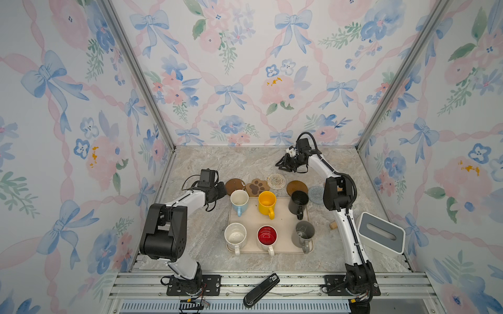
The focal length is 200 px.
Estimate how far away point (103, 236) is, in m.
0.700
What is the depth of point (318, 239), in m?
0.874
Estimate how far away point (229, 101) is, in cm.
103.3
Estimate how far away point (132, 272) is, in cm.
82.6
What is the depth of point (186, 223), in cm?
50.9
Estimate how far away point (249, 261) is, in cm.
81.6
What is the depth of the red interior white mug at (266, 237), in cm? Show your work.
Opposite edges: (264, 249), (269, 225)
Actual size ~ 9.7 cm
Size in the image = sqrt((269 - 264)**2 + (249 - 225)**2) = 25 px
Depth = focal length * actual size / size in the image = 200 * 9.7 / 25 = 77.6 cm
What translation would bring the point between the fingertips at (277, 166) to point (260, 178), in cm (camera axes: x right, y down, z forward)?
-10.0, 6.4, -3.4
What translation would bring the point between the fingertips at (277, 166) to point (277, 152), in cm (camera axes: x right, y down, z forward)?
1.2, -8.9, 9.2
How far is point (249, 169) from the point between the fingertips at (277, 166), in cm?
16.1
